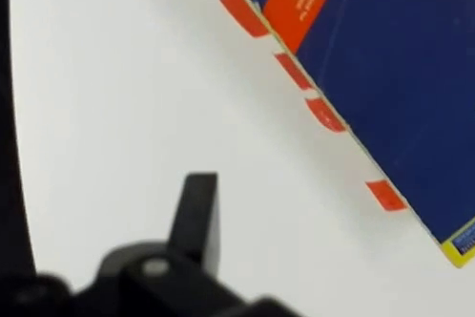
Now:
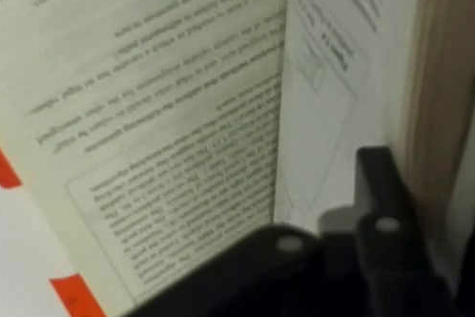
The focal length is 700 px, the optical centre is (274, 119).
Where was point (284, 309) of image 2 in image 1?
on the gripper
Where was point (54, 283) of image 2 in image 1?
[369, 184]
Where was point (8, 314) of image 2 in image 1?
[341, 210]
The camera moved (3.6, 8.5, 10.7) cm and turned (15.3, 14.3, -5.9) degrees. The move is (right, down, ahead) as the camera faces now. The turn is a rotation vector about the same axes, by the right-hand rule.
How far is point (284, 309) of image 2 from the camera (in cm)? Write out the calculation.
Match in image 1: it moves with the camera, so can't triangulate
Depth ≈ 11.7 cm
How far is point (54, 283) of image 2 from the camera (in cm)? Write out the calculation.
Match in image 1: (369, 184)
Lens distortion: small
Corrected for the turn = (369, 184) rotated by (-15.3, -14.3, 5.9) degrees = (175, 384)
Parallax in x = 175 − 54 = 121 px
Pixels from centre = 175 − 274 = -99 px
Depth = (focal length × move right − pixels from centre × move ahead) / parallax = (700 × 3.6 − (-99) × 10.7) / 121 = (2520 − (-1059.3)) / 121 = 3579.3 / 121 = 29.6 cm
